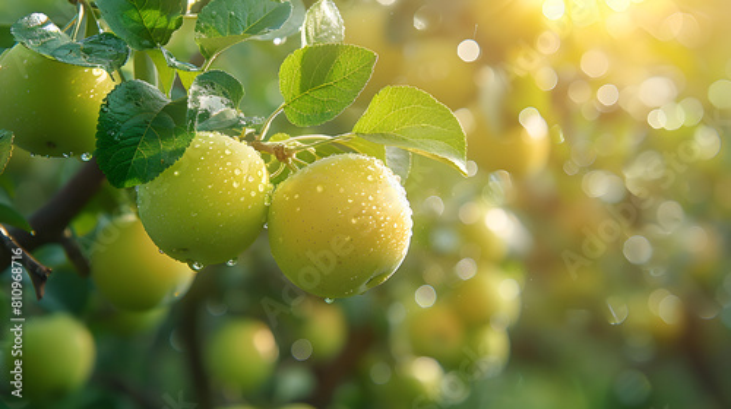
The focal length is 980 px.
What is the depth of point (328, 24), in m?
0.463
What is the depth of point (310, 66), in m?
0.431
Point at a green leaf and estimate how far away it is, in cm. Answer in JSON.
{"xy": [67, 47], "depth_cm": 42.2}
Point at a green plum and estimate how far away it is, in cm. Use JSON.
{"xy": [339, 225], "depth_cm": 43.1}
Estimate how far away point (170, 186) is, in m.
0.426
